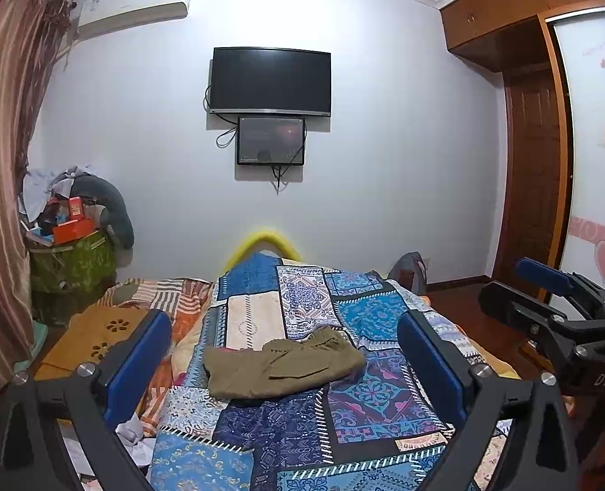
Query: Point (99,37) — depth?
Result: about 1.08 meters
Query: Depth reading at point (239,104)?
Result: about 1.39 meters
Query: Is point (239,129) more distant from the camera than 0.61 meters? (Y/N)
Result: Y
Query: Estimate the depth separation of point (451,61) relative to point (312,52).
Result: about 0.24 meters
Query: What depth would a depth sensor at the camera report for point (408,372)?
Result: about 0.52 meters
